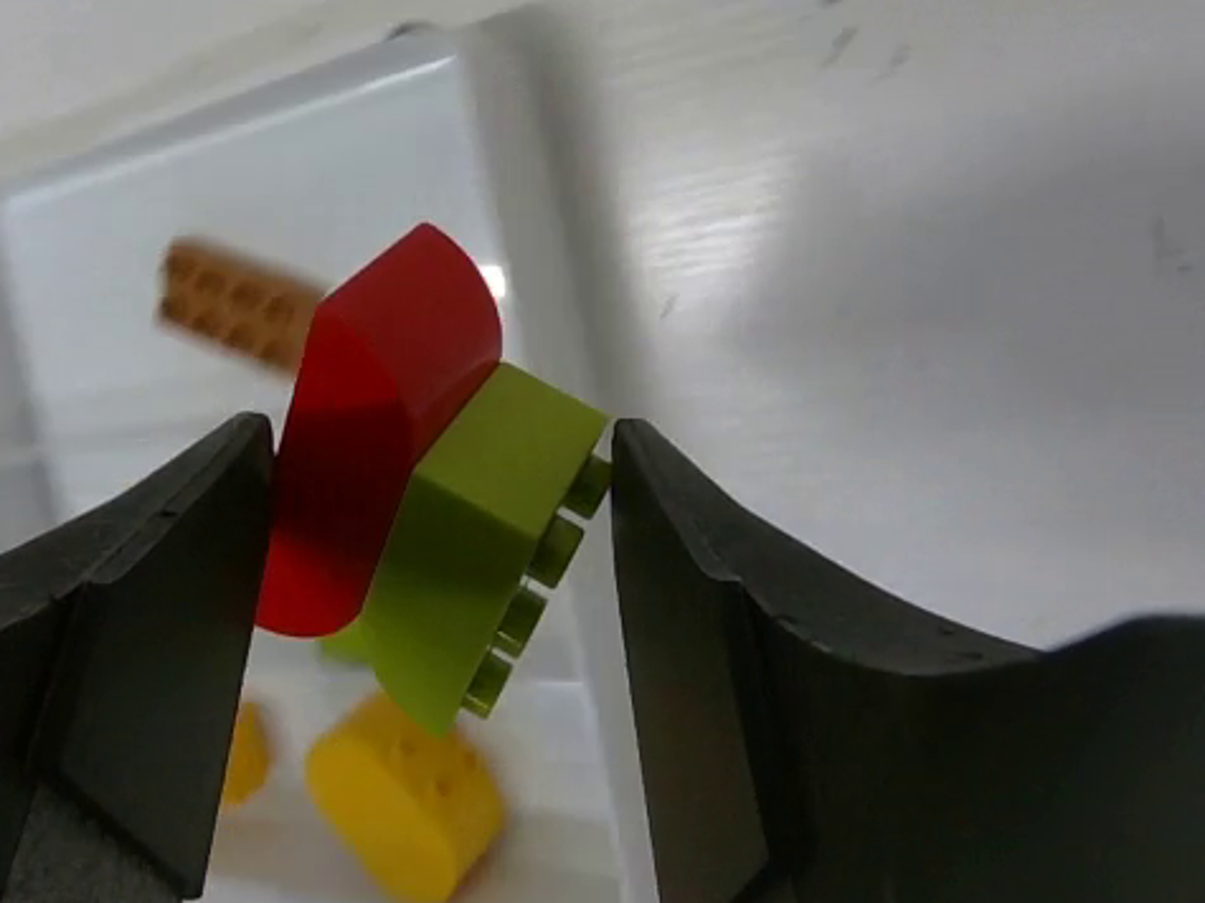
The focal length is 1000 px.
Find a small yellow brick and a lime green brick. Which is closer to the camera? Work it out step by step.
Small yellow brick: at (409, 797), depth ≈ 30.6 cm
Lime green brick: at (483, 526), depth ≈ 12.9 cm
Depths: 12.9 < 30.6
Answer: lime green brick
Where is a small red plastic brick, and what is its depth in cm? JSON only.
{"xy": [402, 343], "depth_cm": 13.2}
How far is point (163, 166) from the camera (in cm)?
36.1
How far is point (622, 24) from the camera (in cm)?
27.2
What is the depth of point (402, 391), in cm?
12.8
